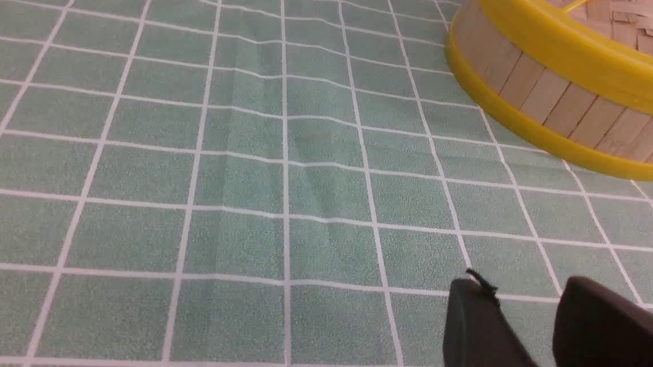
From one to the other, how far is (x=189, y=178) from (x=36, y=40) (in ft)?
0.47

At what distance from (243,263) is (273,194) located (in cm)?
4.9

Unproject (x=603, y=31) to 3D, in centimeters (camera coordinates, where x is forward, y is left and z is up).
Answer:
(34.0, -18.1, 10.0)

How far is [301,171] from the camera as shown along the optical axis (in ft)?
0.95

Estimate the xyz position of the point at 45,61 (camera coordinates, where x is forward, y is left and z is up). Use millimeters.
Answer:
(304, 166, 72)

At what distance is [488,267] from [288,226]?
0.355 ft

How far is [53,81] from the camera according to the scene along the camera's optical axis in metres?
0.29

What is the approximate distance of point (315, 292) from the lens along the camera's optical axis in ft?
0.78

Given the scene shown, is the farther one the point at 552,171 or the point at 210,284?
the point at 552,171

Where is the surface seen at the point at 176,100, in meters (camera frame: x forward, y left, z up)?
(0.308, 0.090, 0.050)

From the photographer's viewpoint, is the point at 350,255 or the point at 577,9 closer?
the point at 350,255

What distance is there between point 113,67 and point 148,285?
159 mm

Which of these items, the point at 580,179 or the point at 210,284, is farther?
the point at 580,179

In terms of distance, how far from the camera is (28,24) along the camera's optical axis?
32.4cm

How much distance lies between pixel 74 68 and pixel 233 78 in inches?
3.70

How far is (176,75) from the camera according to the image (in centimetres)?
32.5

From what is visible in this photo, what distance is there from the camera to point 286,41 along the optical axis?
383 mm

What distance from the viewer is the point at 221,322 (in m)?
0.22

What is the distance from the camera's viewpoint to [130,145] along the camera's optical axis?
27.4 cm

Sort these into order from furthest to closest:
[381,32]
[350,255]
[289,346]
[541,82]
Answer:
[381,32], [541,82], [350,255], [289,346]

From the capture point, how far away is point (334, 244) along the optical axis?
25.9 centimetres

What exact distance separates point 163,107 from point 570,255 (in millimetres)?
249

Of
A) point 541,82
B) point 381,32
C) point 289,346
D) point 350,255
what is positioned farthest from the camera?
point 381,32
